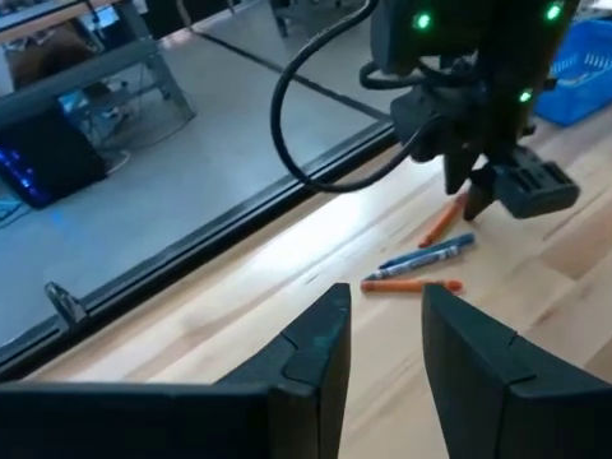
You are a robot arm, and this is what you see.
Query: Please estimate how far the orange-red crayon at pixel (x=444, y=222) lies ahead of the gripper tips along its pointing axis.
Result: ~28.6 centimeters
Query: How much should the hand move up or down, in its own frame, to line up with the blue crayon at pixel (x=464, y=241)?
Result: down 8.1 centimeters
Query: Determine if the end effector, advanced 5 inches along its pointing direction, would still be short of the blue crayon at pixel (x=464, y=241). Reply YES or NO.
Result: YES
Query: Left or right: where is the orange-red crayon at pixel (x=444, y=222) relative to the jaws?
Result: right
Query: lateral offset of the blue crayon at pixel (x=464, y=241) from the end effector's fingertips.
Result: right 9.2 centimeters
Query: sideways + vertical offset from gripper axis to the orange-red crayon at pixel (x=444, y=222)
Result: right 7.9 centimeters and down 7.3 centimeters
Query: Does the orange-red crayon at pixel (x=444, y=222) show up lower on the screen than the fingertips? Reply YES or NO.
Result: NO
